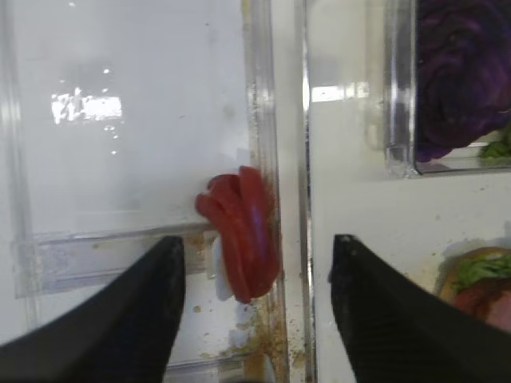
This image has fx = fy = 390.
- Would a robot that believes the dark purple cabbage at column 464, row 95 is further right than the red tomato slice at column 208, row 207 in this view be mistaken?
= no
- If sunlight bounced off a mirror at the red tomato slice at column 208, row 207 and landed on the dark purple cabbage at column 464, row 95, which way in the frame would the reflected light travel, right or left?
= right
- Scanning upward from the bottom edge of the image, which of the red tomato slice at column 208, row 207 or the dark purple cabbage at column 464, row 95 do you hit last?
= the dark purple cabbage
